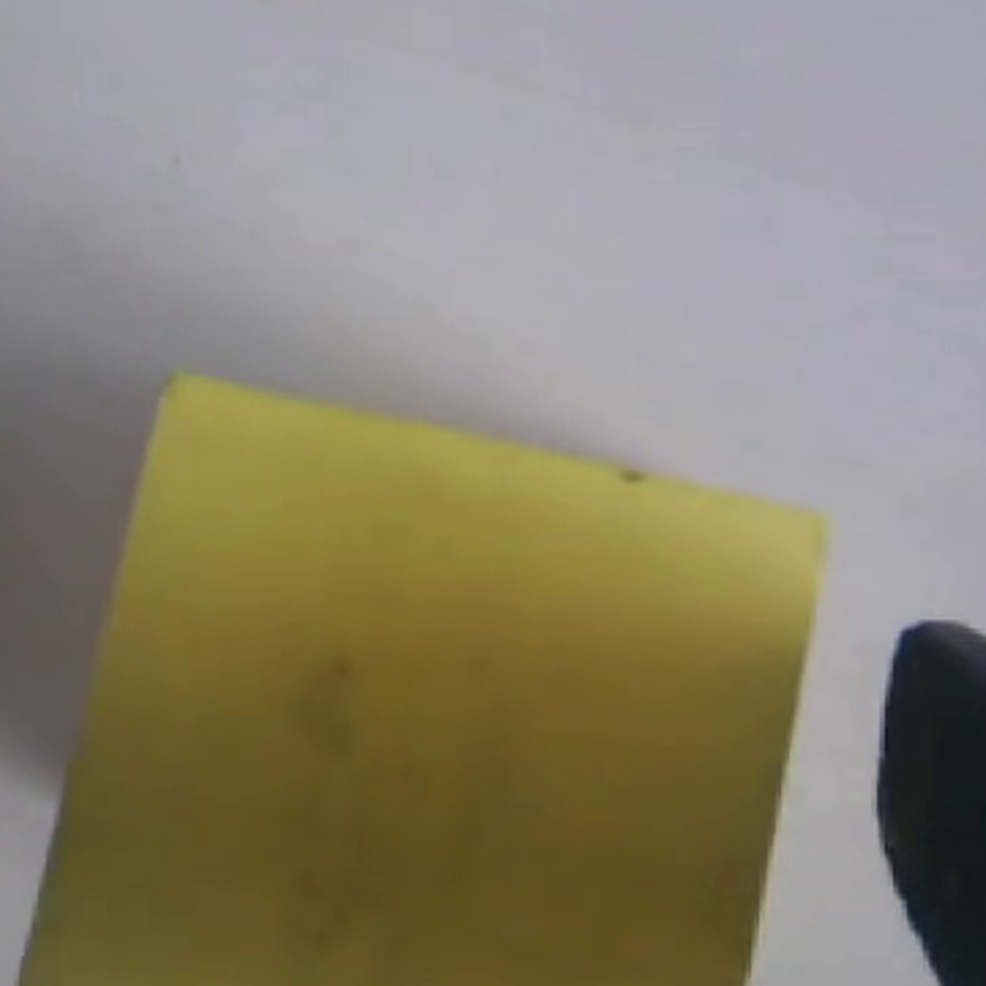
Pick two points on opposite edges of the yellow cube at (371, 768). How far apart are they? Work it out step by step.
True size ≈ 5.7 cm
Edges: (92, 709), (765, 852)
Size in the image = √((765 − 92)² + (852 − 709)²) = 688 px
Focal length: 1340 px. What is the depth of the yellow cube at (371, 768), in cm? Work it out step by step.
Depth = focal length × true size ÷ size in the image = 1340 × 5.7 ÷ 688 = 11.1 cm
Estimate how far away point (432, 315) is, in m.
0.180
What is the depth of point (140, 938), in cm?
11.4
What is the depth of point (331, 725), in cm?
11.5
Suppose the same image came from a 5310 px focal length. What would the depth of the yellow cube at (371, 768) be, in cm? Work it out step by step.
Depth = focal length × true size ÷ size in the image = 5310 × 5.7 ÷ 688 = 44.0 cm
